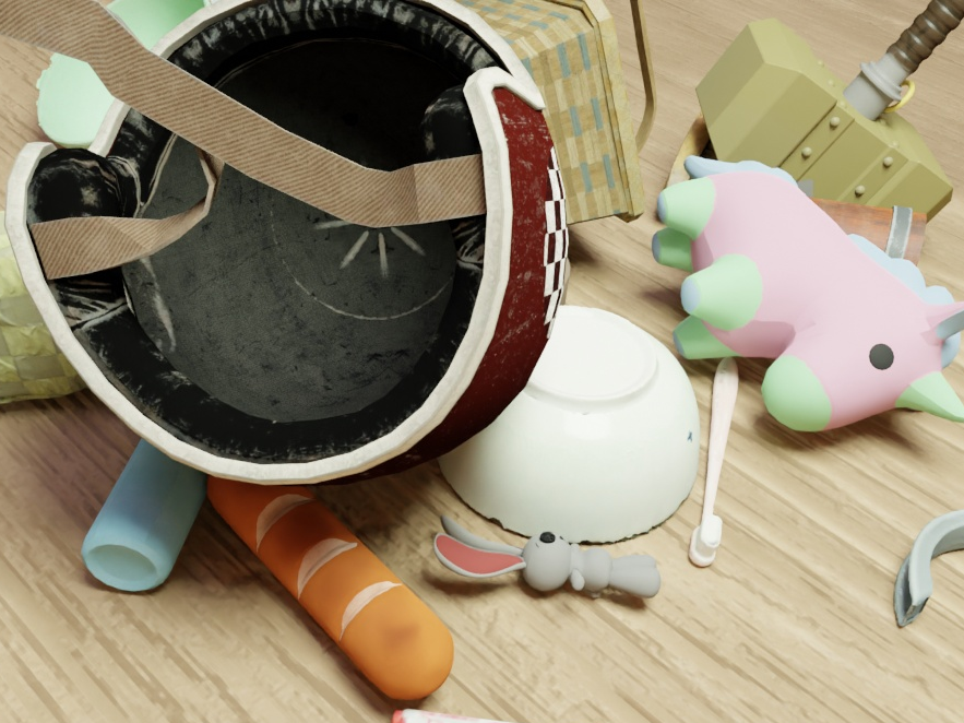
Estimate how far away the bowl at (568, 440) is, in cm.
55.7
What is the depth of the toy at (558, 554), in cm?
49.4
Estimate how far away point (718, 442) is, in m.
0.579
